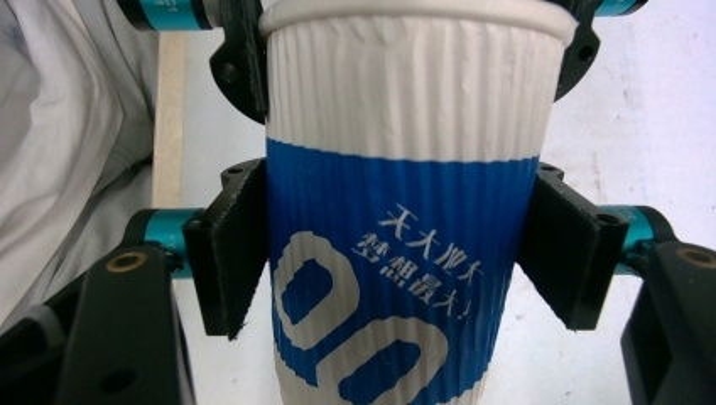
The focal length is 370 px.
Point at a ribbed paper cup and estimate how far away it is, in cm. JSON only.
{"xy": [414, 81], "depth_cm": 5.5}
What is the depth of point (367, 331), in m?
0.070
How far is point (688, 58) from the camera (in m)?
0.281
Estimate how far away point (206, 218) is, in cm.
7.2
